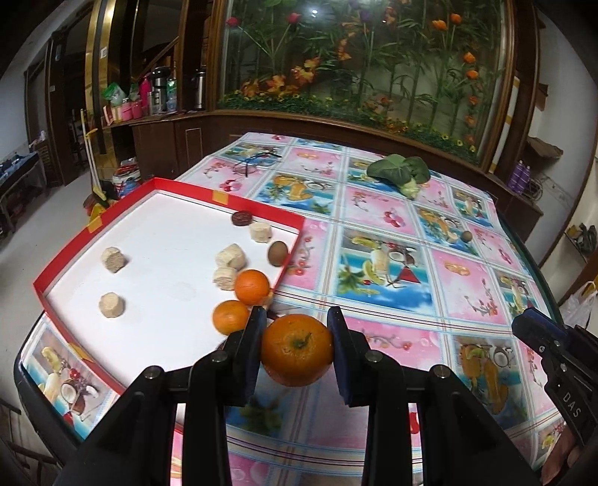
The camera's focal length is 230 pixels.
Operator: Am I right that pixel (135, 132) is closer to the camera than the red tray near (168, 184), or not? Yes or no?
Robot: No.
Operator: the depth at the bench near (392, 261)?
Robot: 28.6 cm.
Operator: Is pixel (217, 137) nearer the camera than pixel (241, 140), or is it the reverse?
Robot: Pixel (241, 140).
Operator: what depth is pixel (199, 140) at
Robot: 127.7 cm.
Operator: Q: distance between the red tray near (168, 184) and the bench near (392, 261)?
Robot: 35.5 cm.
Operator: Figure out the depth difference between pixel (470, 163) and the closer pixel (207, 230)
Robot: 78.8 cm.
